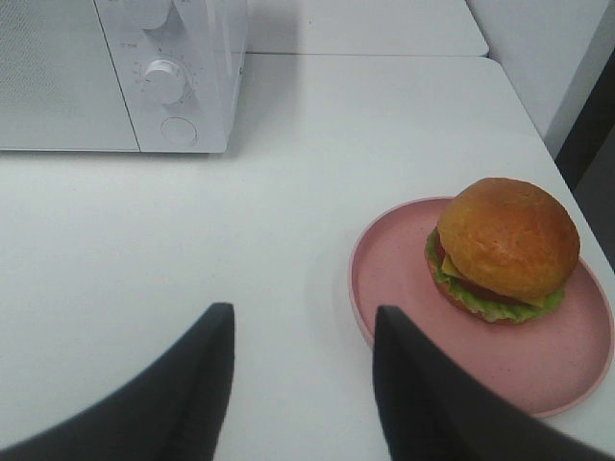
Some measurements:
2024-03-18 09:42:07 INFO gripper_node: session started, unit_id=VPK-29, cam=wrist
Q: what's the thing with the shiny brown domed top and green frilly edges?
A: a burger
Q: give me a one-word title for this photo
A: Lunchtime
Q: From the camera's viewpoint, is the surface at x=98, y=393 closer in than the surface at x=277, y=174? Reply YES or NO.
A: YES
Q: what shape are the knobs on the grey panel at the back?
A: round
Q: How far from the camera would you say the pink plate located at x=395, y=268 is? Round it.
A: 43 centimetres
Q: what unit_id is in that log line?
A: VPK-29
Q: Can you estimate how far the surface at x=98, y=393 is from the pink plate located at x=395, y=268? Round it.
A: 26 centimetres
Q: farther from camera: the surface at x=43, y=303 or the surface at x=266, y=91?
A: the surface at x=266, y=91
